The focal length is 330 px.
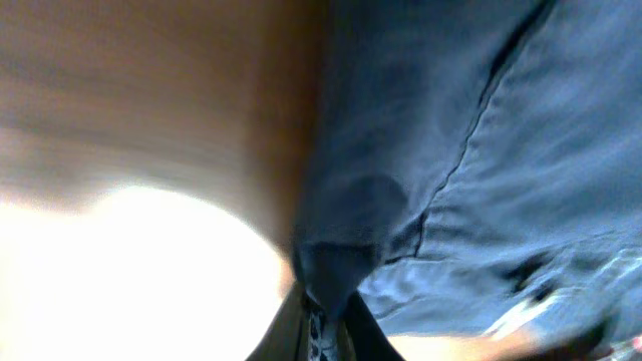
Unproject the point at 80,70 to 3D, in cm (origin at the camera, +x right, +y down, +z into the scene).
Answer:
(-4.1, -1.9, 5.4)

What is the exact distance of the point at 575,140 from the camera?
0.116 m

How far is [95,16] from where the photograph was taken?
50 millimetres

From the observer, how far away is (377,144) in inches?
3.39

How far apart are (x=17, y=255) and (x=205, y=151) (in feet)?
0.158

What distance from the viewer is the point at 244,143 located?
0.073m

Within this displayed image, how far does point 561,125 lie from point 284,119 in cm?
9.5

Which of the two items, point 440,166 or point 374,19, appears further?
point 440,166

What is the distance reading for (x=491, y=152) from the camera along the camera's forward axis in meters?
0.105

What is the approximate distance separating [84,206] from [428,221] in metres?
0.103

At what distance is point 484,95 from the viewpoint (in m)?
0.088

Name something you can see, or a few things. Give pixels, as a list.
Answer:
- navy fabric (331, 263)

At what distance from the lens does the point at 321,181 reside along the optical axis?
87mm

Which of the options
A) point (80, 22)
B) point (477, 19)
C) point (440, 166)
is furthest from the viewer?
point (440, 166)

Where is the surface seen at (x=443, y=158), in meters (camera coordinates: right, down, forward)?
(0.037, -0.007, 0.099)

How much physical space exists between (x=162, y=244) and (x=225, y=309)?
3.9 centimetres

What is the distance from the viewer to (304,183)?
0.281 ft

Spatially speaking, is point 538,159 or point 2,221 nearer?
point 2,221
